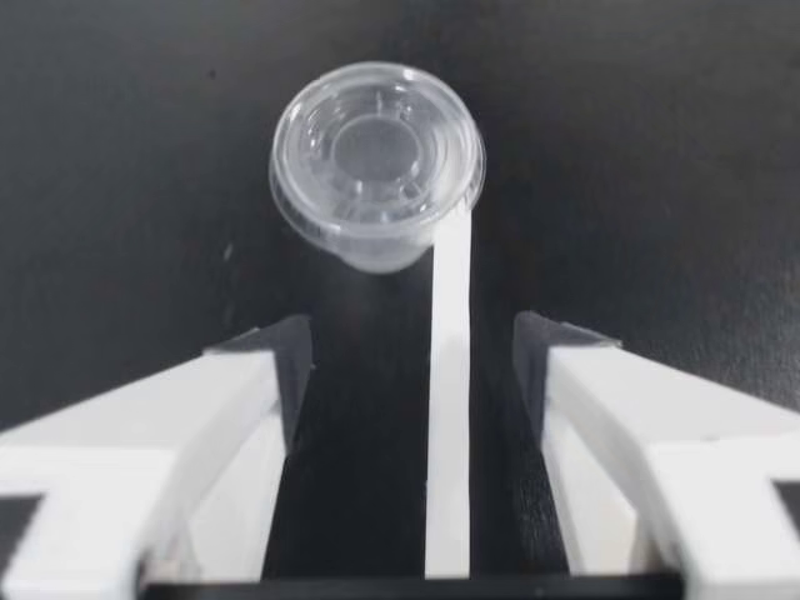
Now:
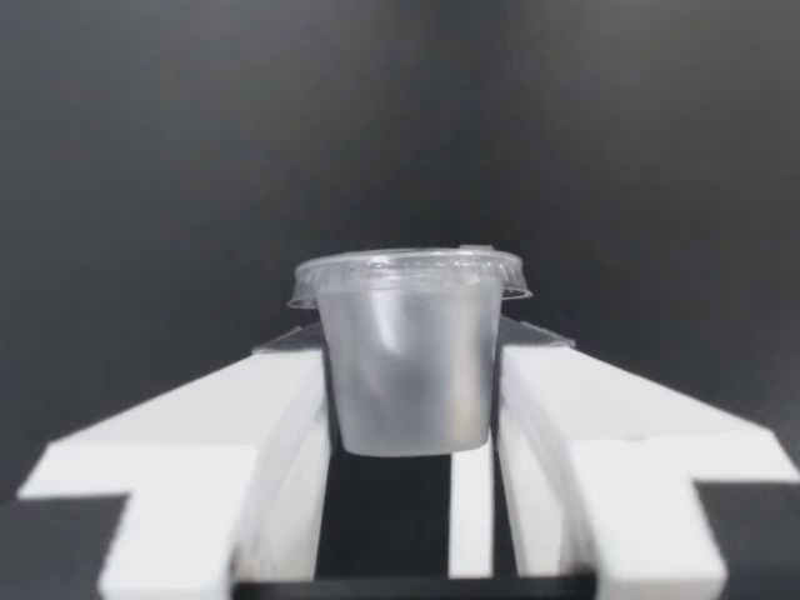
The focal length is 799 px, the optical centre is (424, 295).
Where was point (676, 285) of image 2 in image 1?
[652, 145]
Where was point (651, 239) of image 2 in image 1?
[629, 100]
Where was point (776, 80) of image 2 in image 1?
out of view
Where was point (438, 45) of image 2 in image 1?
out of view
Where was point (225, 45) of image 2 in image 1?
out of view
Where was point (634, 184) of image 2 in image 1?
[614, 47]
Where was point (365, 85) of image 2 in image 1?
out of view
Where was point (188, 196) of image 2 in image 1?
[171, 60]
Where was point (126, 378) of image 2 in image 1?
[115, 233]
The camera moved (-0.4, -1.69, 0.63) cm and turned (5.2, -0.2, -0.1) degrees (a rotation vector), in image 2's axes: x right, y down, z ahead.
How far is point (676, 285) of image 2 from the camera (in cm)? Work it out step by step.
Match in image 1: (652, 145)
Lens distortion: small
With the camera's turn undone = (652, 145) rotated by (-5.2, 0.2, 0.1) degrees = (652, 219)
Shift in y = 219 - 285 = -66 px
Pixels from centre = 219 - 295 = -76 px
Depth = (focal length · move down - pixels from centre · move ahead) / shift = (799 · (-1.69) - (-76) · 0.63) / (-66) = (-1350.31 - (-47.88)) / (-66) = -1302.43 / (-66) = 19.7 cm
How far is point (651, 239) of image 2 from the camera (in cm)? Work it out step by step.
Match in image 1: (629, 100)
Lens distortion: small
With the camera's turn undone = (629, 100) rotated by (-5.2, 0.2, 0.1) degrees = (629, 176)
Shift in y = 176 - 239 = -63 px
Pixels from centre = 176 - 295 = -119 px
Depth = (focal length · move down - pixels from centre · move ahead) / shift = (799 · (-1.69) - (-119) · 0.63) / (-63) = (-1350.31 - (-74.97)) / (-63) = -1275.34 / (-63) = 20.2 cm
